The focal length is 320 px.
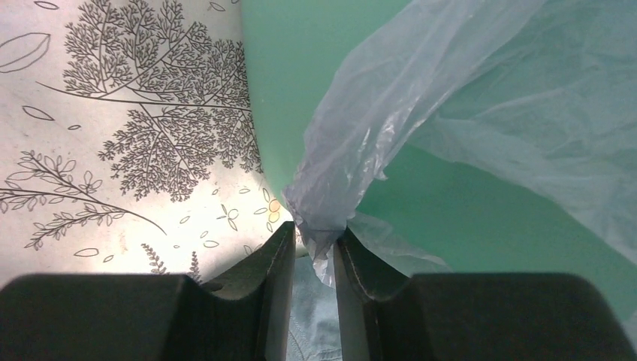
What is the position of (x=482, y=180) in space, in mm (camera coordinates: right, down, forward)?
(51, -1, 100)

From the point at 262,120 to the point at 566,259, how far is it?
0.461ft

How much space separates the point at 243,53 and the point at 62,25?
0.249 feet

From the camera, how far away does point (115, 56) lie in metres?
0.13

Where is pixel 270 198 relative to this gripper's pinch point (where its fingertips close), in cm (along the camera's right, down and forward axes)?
(-3.0, -1.0, 5.7)

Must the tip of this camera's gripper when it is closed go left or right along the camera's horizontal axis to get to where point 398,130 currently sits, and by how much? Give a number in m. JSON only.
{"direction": "right", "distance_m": 0.028}

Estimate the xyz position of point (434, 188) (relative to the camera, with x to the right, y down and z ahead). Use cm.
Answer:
(3.9, 0.1, 11.0)

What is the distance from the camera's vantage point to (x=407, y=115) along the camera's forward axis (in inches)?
4.04

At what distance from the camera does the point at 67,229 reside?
0.13 metres

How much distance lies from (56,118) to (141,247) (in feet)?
0.22

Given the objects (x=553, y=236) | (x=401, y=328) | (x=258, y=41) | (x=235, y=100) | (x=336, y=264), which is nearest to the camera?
(x=401, y=328)

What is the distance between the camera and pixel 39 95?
0.374ft

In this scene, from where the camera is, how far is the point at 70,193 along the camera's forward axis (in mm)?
128

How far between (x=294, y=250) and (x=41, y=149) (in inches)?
4.02

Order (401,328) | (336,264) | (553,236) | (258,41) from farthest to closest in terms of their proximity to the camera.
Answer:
1. (258,41)
2. (336,264)
3. (553,236)
4. (401,328)

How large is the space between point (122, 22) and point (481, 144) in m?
0.14

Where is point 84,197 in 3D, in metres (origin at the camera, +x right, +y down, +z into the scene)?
(-0.097, 0.005, 0.132)

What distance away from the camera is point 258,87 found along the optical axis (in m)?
0.16

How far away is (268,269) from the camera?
8.7cm

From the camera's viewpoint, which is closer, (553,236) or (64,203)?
(553,236)

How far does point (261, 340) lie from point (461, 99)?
3.31 inches

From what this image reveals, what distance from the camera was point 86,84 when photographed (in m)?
0.12

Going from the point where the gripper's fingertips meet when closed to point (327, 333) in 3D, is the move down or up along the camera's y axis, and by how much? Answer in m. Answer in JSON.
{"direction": "down", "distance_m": 0.085}

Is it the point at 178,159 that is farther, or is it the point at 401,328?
the point at 178,159

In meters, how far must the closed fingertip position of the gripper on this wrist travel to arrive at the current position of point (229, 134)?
0.07

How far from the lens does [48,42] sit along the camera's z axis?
4.43 inches

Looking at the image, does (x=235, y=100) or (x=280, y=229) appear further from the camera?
(x=235, y=100)
